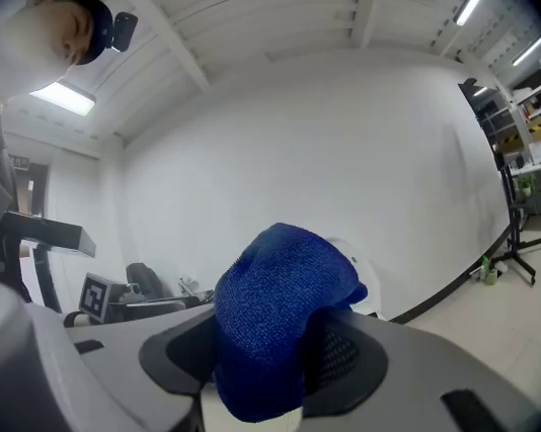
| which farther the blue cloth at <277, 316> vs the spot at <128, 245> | the spot at <128, 245> |
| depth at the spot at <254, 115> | 115.8 centimeters |
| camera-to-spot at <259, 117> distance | 115.2 centimeters |
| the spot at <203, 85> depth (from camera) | 119.0 centimeters |
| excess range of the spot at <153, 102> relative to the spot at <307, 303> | 107.3 centimeters |
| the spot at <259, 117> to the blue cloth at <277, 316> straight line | 138.8 centimeters |
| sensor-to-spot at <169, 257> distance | 119.3 centimeters |
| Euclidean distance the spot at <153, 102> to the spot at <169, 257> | 162.6 centimeters |
